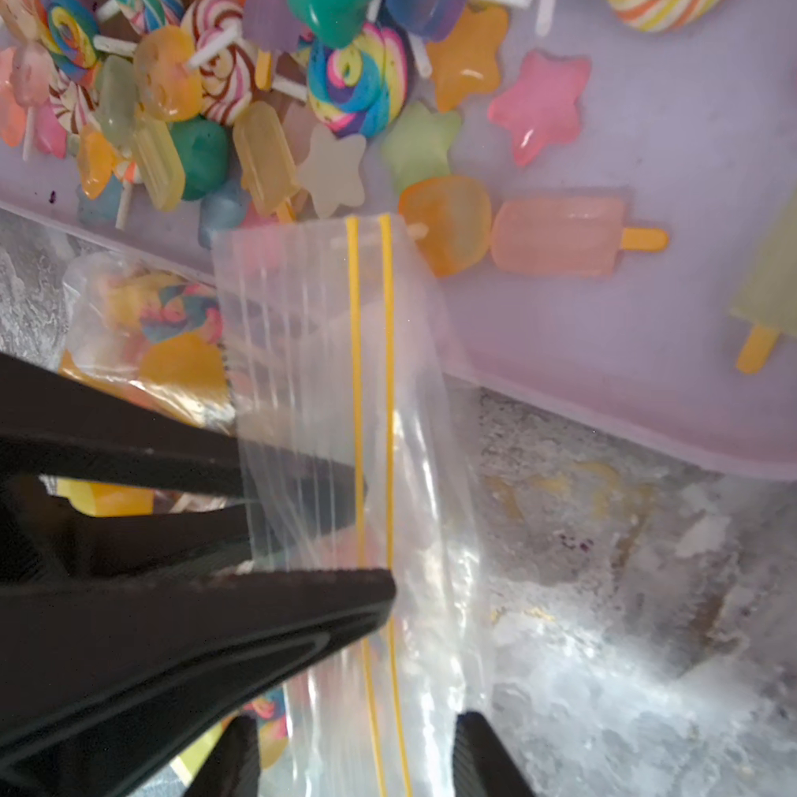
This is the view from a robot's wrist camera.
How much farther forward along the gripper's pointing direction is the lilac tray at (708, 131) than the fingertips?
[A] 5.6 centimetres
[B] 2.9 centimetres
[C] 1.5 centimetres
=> [A] 5.6 centimetres
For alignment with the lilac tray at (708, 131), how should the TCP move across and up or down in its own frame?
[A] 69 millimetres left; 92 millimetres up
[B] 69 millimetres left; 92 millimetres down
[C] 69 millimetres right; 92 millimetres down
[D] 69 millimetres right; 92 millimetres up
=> [D] 69 millimetres right; 92 millimetres up
